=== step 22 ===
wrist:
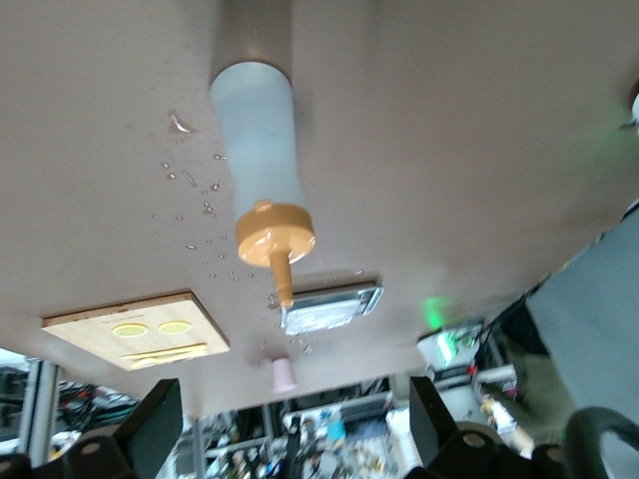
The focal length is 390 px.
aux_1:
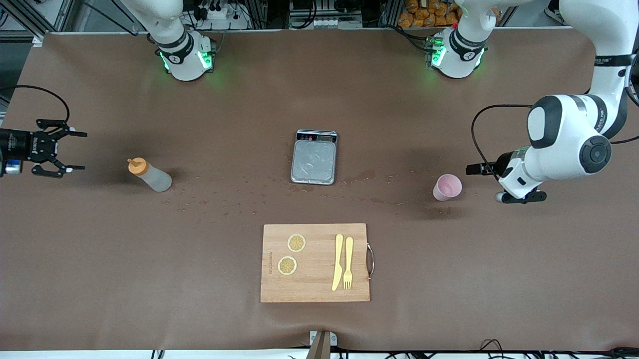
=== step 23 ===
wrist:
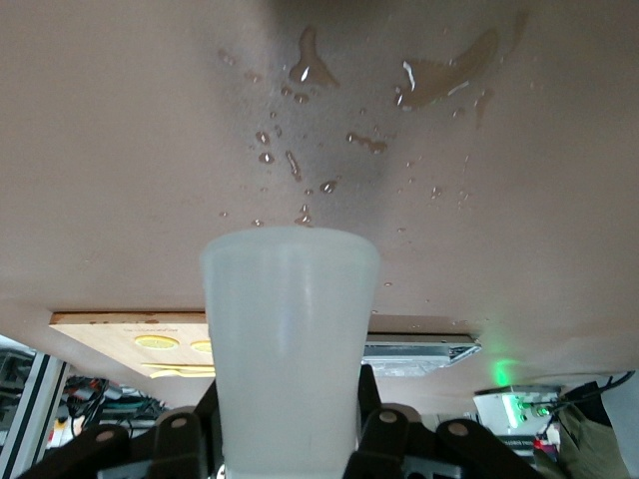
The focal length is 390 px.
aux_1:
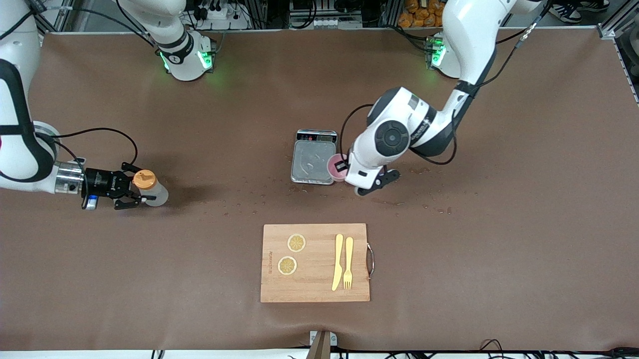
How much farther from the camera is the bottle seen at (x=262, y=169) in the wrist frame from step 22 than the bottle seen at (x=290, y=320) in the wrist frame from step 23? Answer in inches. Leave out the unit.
5.8

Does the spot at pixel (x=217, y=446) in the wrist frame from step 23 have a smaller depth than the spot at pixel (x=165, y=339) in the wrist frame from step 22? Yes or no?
yes

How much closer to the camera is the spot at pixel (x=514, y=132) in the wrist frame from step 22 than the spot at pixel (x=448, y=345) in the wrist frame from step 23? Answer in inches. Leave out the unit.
4.4

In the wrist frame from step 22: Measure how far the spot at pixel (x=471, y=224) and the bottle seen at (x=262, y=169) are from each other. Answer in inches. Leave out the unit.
18.9

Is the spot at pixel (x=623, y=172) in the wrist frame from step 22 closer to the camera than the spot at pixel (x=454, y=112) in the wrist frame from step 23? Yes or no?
no

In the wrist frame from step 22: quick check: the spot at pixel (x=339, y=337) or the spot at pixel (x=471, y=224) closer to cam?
spot at pixel (x=471, y=224)

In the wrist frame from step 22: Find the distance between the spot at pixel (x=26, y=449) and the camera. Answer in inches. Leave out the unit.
26.2

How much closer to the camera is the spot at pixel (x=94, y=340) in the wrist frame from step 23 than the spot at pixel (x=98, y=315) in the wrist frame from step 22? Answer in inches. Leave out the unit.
3.3

